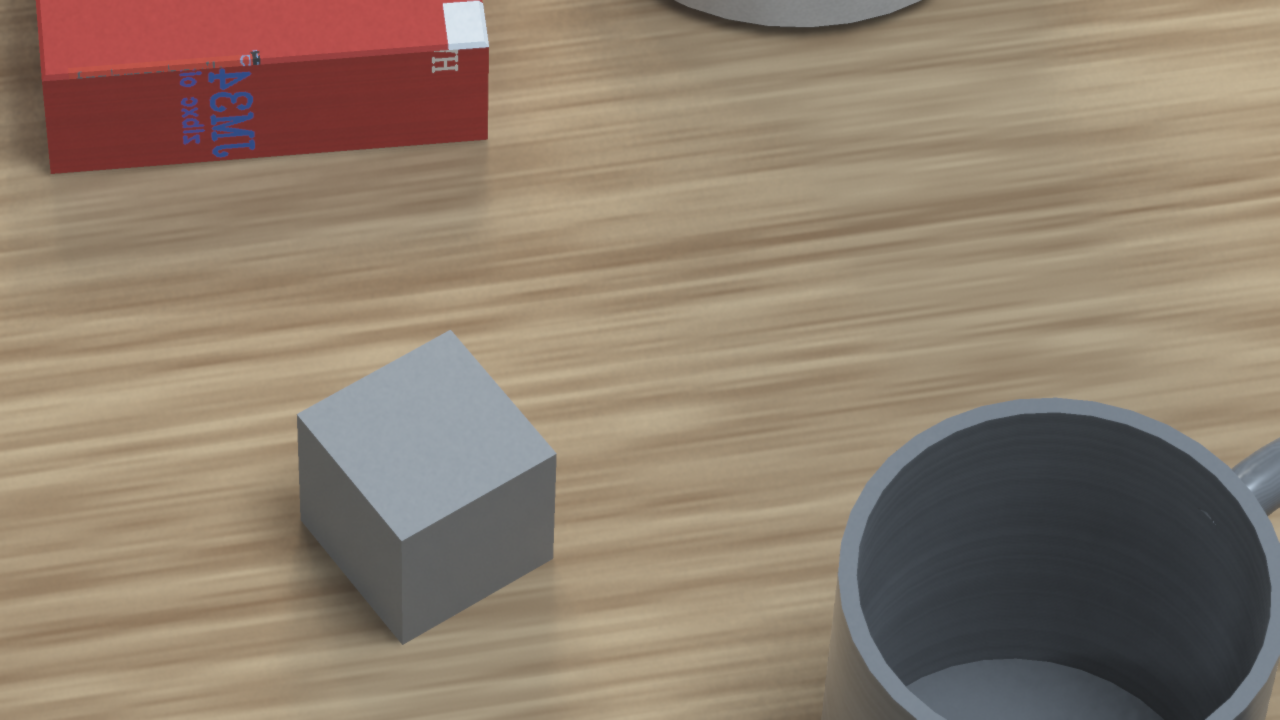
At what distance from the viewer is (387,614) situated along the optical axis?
0.926 meters

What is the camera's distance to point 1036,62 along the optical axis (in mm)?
1011

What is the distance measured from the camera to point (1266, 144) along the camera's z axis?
100.1 centimetres

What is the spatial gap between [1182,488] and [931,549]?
0.152ft

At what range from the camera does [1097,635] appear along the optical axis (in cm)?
91.4

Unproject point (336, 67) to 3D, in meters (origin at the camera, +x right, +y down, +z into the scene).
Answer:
(-0.056, -0.054, 0.972)

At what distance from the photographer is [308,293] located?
3.191 ft

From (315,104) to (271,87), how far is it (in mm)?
10

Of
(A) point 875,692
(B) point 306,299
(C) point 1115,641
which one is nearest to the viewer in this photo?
(A) point 875,692

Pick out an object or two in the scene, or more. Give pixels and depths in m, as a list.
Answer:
- cube [426, 486]: 0.908 m

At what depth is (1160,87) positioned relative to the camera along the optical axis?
1009mm

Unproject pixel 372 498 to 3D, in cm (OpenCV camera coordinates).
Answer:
(-4.6, 2.4, 90.6)

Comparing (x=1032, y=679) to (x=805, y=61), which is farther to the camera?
(x=805, y=61)

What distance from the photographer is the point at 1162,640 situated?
0.903 m

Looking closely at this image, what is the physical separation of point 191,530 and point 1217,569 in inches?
7.45

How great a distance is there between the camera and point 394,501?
906mm

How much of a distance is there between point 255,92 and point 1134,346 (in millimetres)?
170

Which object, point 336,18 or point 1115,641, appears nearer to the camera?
point 1115,641
